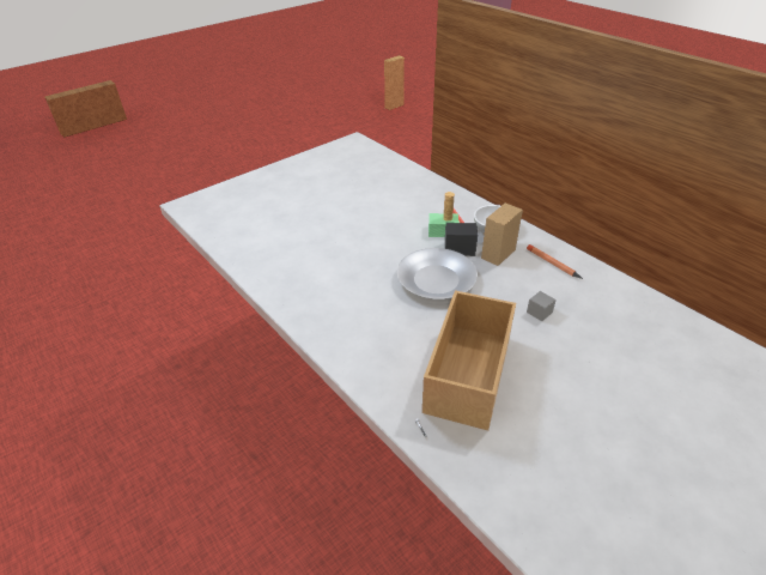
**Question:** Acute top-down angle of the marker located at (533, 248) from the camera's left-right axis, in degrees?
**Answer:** 52

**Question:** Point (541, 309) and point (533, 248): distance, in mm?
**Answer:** 204

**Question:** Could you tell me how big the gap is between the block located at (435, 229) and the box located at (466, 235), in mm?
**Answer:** 20

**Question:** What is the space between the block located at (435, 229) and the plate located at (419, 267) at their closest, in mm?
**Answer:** 69

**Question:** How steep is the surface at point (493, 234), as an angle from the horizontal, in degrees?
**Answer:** 90

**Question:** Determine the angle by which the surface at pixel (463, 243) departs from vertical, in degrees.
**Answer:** 0

